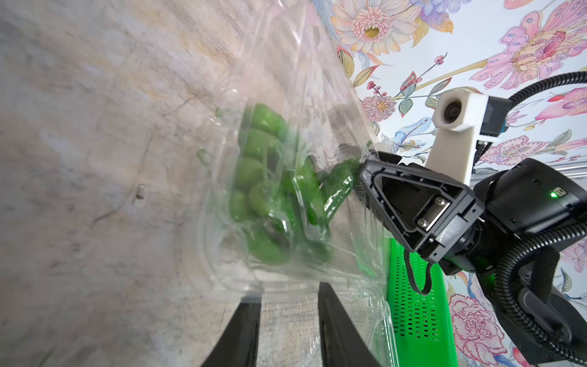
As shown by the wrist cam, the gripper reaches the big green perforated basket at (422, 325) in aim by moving down.
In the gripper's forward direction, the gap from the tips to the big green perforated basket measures 14.2 cm.
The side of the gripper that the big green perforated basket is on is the right.
